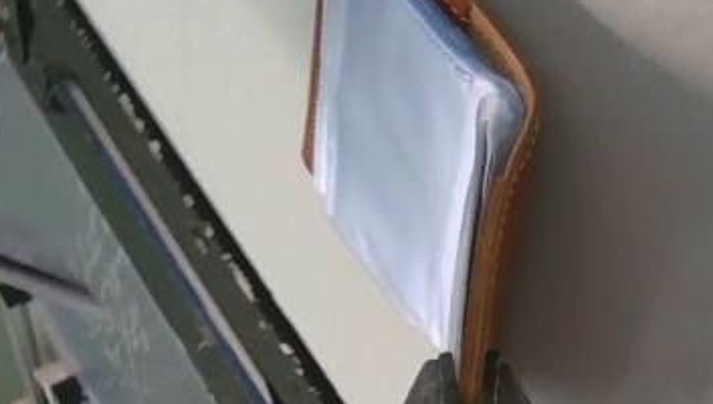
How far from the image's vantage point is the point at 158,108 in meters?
0.38

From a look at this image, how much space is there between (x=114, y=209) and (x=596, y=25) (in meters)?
0.37

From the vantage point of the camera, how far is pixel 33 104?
564 millimetres

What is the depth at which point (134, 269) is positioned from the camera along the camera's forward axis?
0.50 m

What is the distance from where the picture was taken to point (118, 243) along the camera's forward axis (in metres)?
0.51

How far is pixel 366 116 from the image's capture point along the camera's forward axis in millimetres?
210

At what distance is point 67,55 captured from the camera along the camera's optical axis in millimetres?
463

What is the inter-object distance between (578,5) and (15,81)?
19.56 inches

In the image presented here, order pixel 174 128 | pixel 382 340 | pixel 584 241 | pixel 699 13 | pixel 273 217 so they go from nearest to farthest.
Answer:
pixel 699 13
pixel 584 241
pixel 382 340
pixel 273 217
pixel 174 128

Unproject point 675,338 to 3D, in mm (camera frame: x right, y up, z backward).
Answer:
(64, -27, -166)

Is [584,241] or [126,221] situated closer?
[584,241]

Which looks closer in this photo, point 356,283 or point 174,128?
point 356,283

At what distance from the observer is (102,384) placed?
2.494 feet

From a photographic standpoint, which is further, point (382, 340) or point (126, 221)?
point (126, 221)

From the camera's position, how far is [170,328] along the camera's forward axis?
474mm

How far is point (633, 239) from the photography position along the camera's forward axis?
16.7 centimetres

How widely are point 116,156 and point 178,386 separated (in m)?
0.14

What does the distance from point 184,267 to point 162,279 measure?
0.03 metres

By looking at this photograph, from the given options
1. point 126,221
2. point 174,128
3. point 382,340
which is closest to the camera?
point 382,340

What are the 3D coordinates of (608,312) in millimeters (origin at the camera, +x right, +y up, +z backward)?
(54, -23, -180)

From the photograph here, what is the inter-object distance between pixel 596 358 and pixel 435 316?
4.0 cm

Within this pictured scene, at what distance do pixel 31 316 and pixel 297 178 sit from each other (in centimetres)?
72.0

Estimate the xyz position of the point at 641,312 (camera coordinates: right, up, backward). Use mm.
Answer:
(58, -22, -172)
